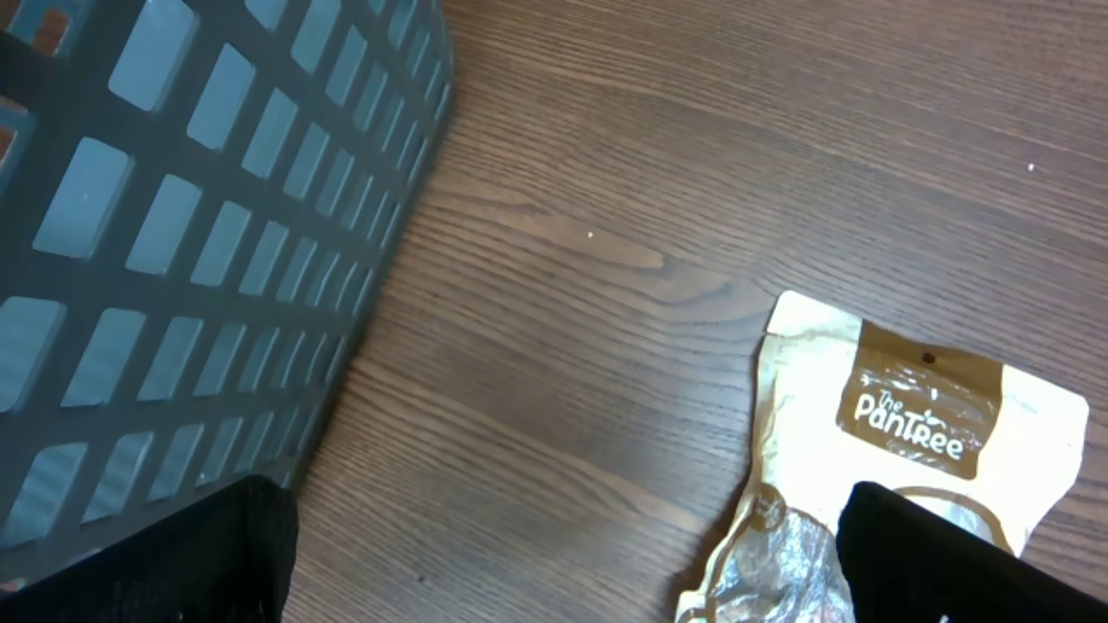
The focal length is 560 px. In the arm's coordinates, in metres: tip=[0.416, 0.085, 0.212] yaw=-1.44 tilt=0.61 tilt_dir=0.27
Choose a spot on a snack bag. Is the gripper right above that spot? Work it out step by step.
Snack bag: pixel (909, 416)
Going straight down, the gripper lands at: (590, 431)
Gap right in the picture ≈ 0.157 m
Gap up in the picture ≈ 0.011 m
Picture right, in the arm's axes = (cos(yaw), sin(yaw)) = (cos(-1.44), sin(-1.44)) = (0.130, -0.991)
Picture up, in the arm's axes = (-sin(yaw), cos(yaw)) = (0.991, 0.130)
Move = gap right × picture right + gap up × picture up = 0.157 × (0.130, -0.991) + 0.011 × (0.991, 0.130) = (0.031, -0.154) m
New position = tip + move = (0.416, 0.085) + (0.031, -0.154) = (0.447, -0.069) m
Length of the move = √(0.031² + (-0.154)²) = 0.157 m
Lined up (within 0.02 m)? 0.157 ≥ 0.02, so no
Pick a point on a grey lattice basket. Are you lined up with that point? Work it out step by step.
Grey lattice basket: pixel (225, 123)
Going straight down, the gripper lands at: (590, 431)
Gap right in the picture ≈ -0.095 m
Gap up in the picture ≈ 0.093 m
Picture right, in the arm's axes = (cos(yaw), sin(yaw)) = (cos(-1.44), sin(-1.44)) = (0.130, -0.991)
Picture up, in the arm's axes = (-sin(yaw), cos(yaw)) = (0.991, 0.130)
Move = gap right × picture right + gap up × picture up = -0.095 × (0.130, -0.991) + 0.093 × (0.991, 0.130) = (0.080, 0.106) m
New position = tip + move = (0.416, 0.085) + (0.080, 0.106) = (0.496, 0.191) m
Length of the move = √(0.080² + 0.106²) = 0.133 m
Lined up (within 0.02 m)? 0.133 ≥ 0.02, so no
